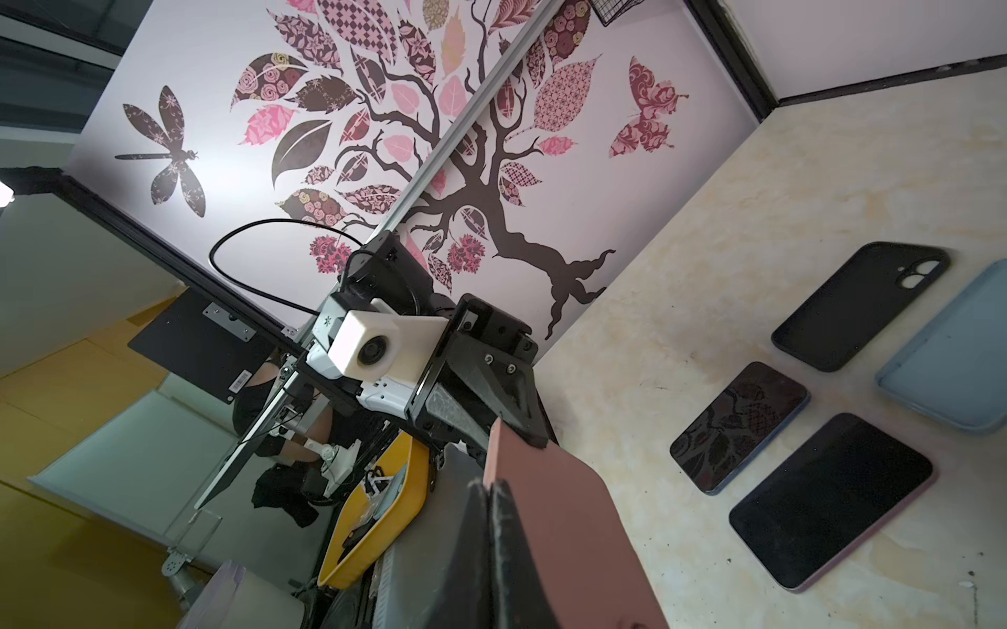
If air were blown at the black case at (x=861, y=297) from the outside inward toward the photo's middle, which way would the black case at (x=861, y=297) be pushed, left or right?
Answer: left
Would a person facing the camera need to reach to their right to get the black case at (x=861, y=297)?
Answer: no
Which side should I shove the phone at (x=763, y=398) from, right or left, so it slides out of the frame across the closer side edge?
Answer: left
